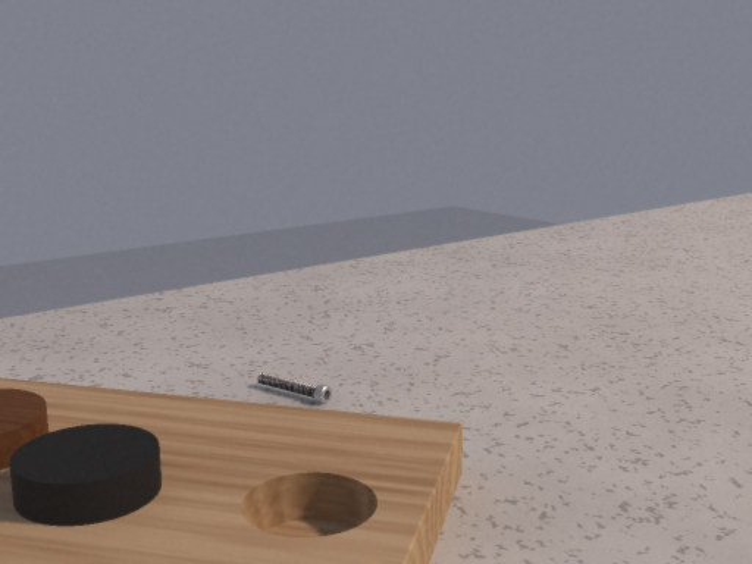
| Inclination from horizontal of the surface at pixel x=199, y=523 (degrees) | 0 degrees |
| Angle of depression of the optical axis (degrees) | 14 degrees |
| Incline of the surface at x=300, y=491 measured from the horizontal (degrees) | 90 degrees |
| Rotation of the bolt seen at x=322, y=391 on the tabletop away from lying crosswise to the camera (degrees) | 35 degrees |
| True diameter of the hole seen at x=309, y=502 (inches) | 1 inch |
